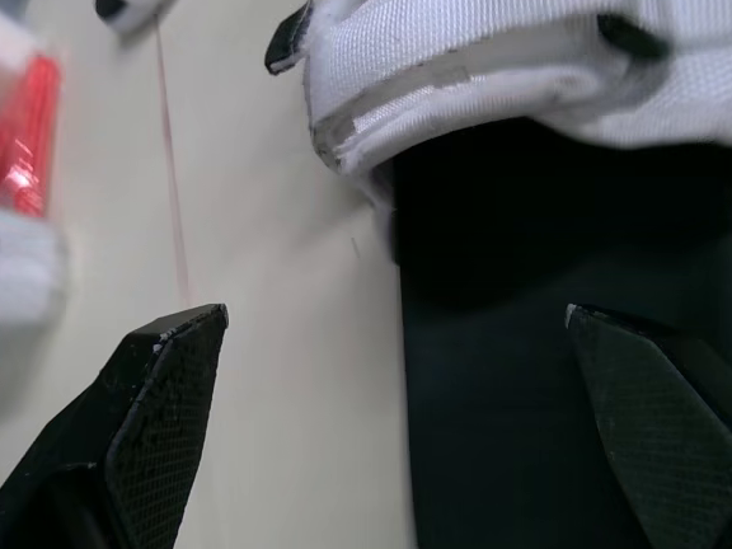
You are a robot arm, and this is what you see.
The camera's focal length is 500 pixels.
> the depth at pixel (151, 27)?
Roughly 376 mm from the viewpoint.
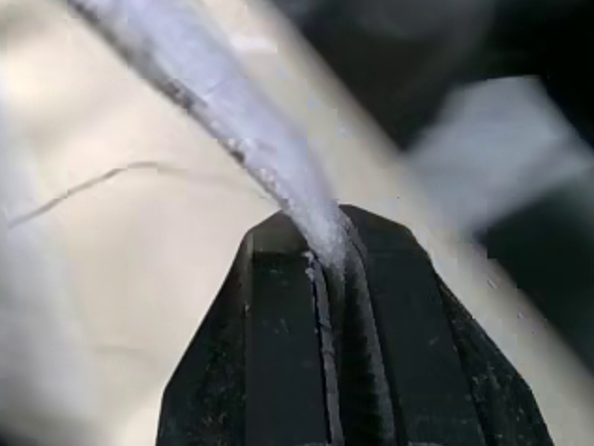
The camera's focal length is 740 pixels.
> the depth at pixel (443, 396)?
Roughly 64 mm from the viewpoint.
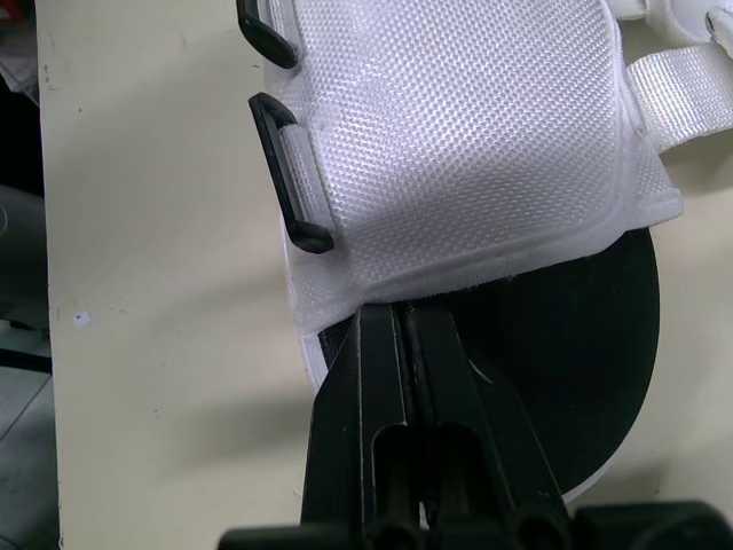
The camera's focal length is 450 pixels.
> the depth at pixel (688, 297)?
Roughly 135 mm from the viewpoint.
